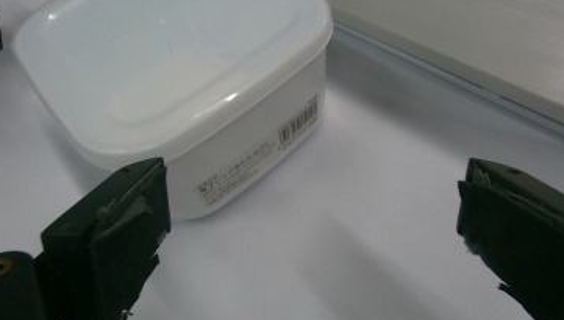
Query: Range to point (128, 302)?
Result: 0.07 metres
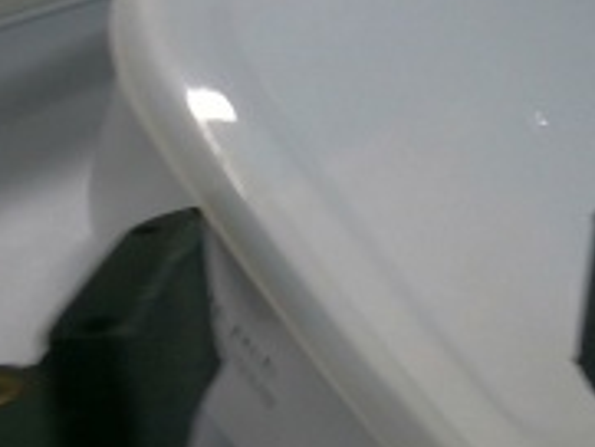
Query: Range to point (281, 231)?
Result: 0.10 metres
